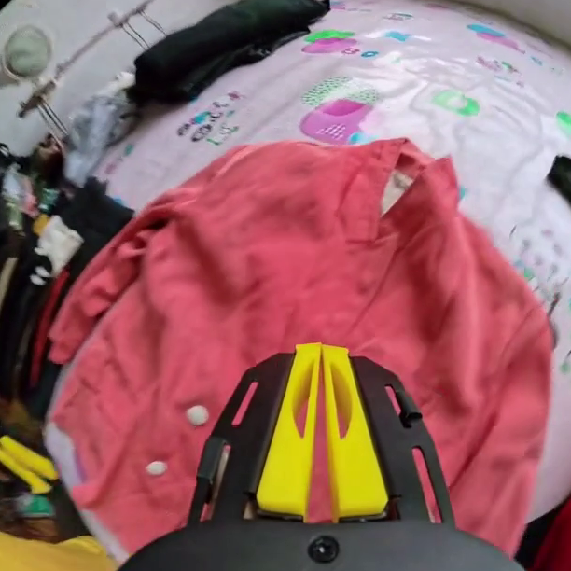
Input: From this vantage point, how far off is pixel 120,160? Give it in m.
Output: 0.590 m
Input: Say the depth of pixel 281,117. Give it in m.
Output: 0.420 m
Input: Estimate the true distance between pixel 527,394 and pixel 281,117. Give it in m.
Output: 0.517 m
Input: Looking at this photo, would you say pixel 546,266 is nearer to the camera than pixel 360,445?
Output: No
